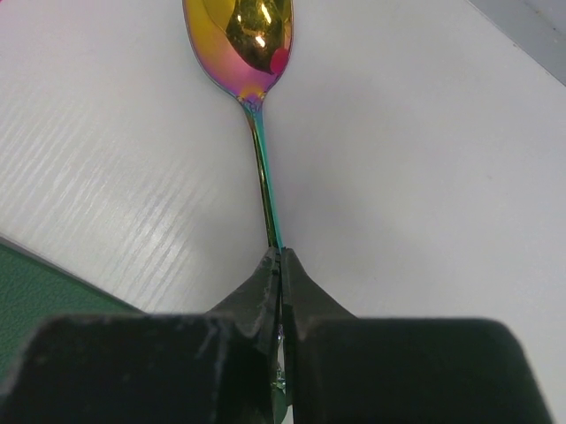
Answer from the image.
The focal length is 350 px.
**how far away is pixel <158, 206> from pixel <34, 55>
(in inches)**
About 3.0 inches.

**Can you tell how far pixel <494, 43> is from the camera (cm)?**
Close to 16.5 centimeters.

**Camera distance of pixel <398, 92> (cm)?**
The camera is 16.0 centimeters from pixel <398, 92>.

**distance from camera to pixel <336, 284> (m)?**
Close to 0.162 meters.

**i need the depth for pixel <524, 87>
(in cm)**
About 17.0 centimeters from the camera.

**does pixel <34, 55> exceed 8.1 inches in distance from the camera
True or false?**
False.

